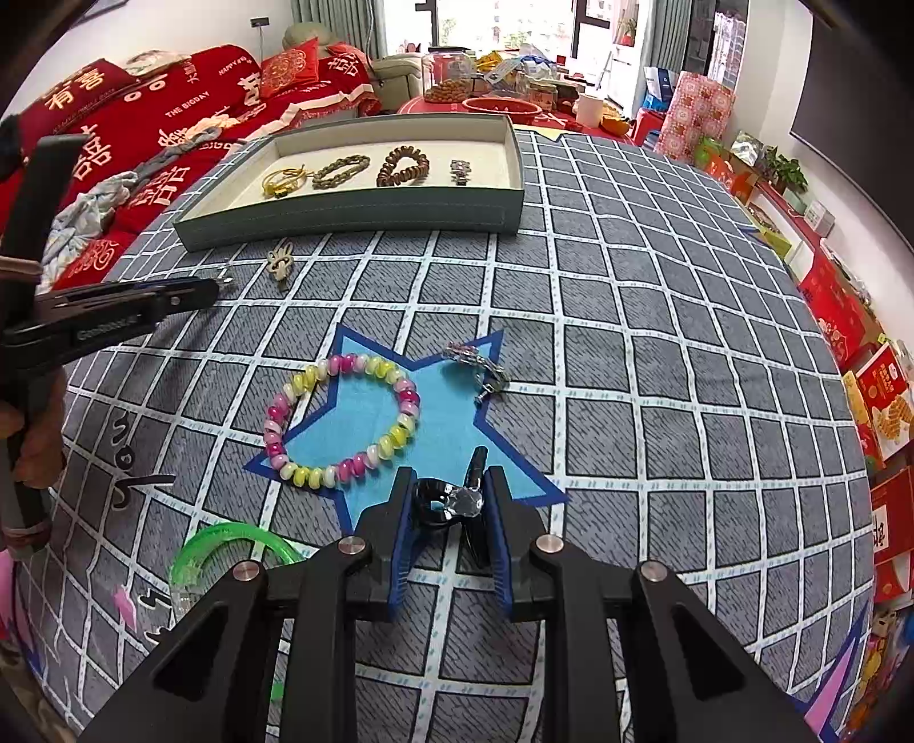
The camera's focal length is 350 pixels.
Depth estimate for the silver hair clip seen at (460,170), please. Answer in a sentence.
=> The depth of the silver hair clip seen at (460,170) is 26.4 cm.
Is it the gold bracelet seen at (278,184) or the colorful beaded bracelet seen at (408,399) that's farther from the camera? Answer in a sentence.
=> Of the gold bracelet seen at (278,184) and the colorful beaded bracelet seen at (408,399), the one with the larger depth is the gold bracelet.
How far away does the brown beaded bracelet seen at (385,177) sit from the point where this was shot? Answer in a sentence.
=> The brown beaded bracelet seen at (385,177) appears at a camera distance of 25.0 cm.
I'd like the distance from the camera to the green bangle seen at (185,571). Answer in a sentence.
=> The green bangle seen at (185,571) has a depth from the camera of 10.4 cm.
